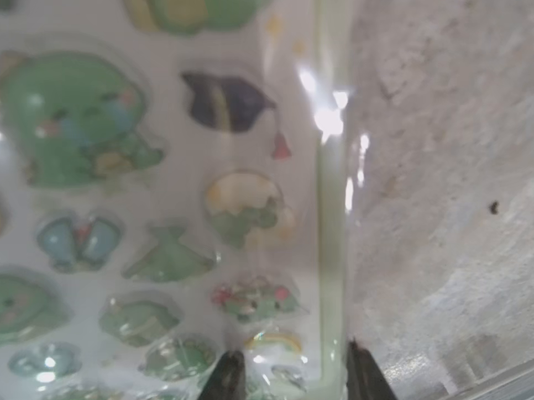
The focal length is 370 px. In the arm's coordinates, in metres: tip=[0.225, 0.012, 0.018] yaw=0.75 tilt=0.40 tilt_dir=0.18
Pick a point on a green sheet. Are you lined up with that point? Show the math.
Green sheet: pixel (67, 117)
Where the gripper would land: (289, 341)
Error right in the image ~ -0.029 m
Error up in the image ~ 0.073 m
Image right, in the arm's axes = (cos(yaw), sin(yaw)) = (cos(0.75), sin(0.75)) = (0.732, 0.682)
Image up, in the arm's axes = (-sin(yaw), cos(yaw)) = (-0.682, 0.732)
Move = error right * image right + error up * image up = -0.029 * (0.732, 0.682) + 0.073 * (-0.682, 0.732) = (-0.071, 0.034) m
New position = tip + move = (0.225, 0.012) + (-0.071, 0.034) = (0.154, 0.046) m
Length of the move = sqrt((-0.071)**2 + 0.034**2) = 0.079 m
Lined up (within 0.02 m)? 0.079 >= 0.02, so no
